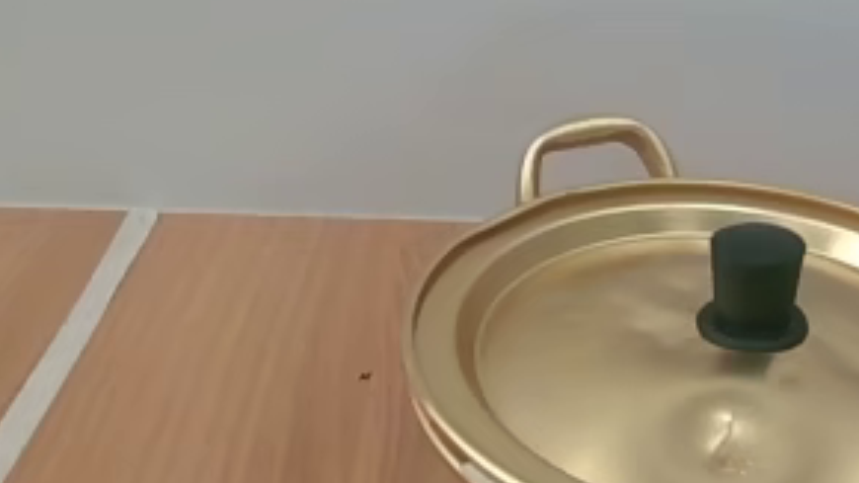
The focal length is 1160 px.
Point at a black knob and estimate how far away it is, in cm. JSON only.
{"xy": [756, 259], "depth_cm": 27.6}
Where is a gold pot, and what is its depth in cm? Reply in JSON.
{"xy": [798, 434], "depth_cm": 26.2}
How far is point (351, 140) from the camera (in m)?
0.477
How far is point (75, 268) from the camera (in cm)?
44.6
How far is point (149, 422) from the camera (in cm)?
36.8
